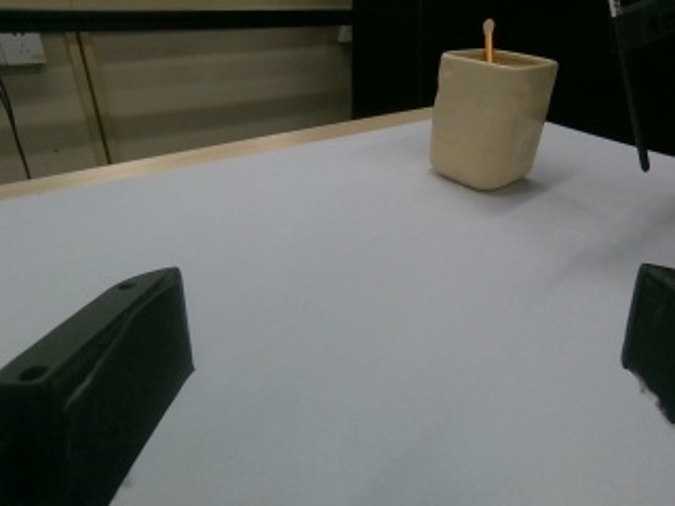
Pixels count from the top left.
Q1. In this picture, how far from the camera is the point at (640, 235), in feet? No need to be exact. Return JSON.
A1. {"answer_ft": 1}

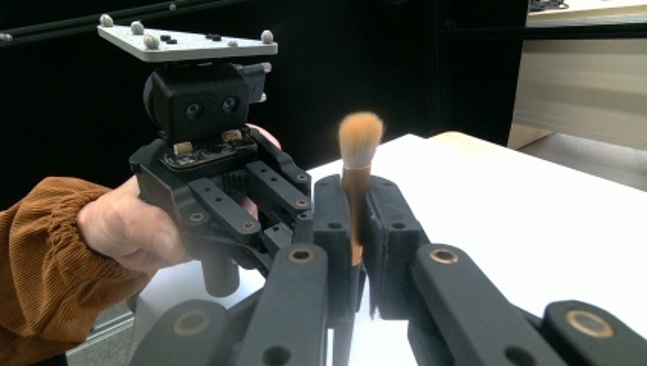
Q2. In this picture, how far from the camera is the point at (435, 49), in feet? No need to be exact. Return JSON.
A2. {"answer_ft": 5}

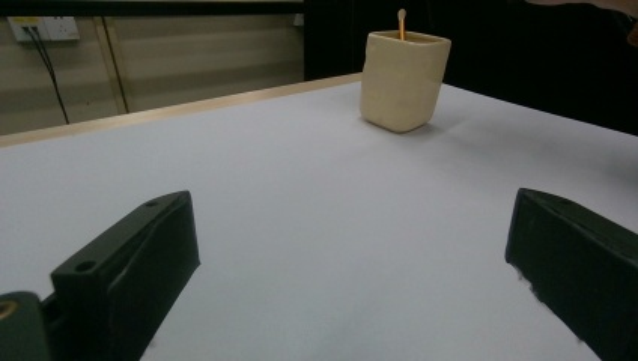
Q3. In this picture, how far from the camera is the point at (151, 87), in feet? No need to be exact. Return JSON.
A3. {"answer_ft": 5}

